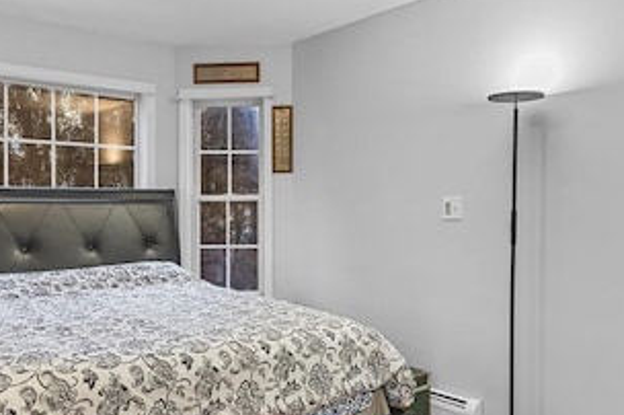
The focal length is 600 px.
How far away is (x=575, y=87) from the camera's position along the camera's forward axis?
2.65 metres

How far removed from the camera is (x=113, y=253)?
148 inches

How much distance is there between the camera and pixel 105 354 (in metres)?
1.85

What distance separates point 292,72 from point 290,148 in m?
0.53

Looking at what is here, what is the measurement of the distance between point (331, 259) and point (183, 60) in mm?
1745

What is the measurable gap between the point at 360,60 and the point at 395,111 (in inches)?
17.5

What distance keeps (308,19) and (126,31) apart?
121 cm

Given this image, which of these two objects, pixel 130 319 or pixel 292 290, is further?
pixel 292 290

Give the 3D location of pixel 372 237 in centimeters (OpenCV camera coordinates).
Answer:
(37, 18, 363)

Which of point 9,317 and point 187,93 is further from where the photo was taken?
point 187,93

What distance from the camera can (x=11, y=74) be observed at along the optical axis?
3614 millimetres

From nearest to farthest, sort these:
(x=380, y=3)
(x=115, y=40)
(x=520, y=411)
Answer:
(x=520, y=411) < (x=380, y=3) < (x=115, y=40)

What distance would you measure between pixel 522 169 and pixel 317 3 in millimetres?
1460

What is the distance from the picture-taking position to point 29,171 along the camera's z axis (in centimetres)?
376

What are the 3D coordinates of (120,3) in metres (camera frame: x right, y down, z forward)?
(-1.07, -1.14, 3.35)

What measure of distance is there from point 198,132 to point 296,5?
127 centimetres

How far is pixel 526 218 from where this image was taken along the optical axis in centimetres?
284

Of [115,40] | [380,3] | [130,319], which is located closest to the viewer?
[130,319]

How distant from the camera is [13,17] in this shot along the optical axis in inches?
142

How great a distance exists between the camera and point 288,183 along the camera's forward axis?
416cm

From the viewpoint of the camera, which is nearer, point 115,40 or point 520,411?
point 520,411

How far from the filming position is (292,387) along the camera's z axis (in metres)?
2.10

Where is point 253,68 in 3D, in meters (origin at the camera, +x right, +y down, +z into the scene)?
(-0.40, -0.96, 4.13)
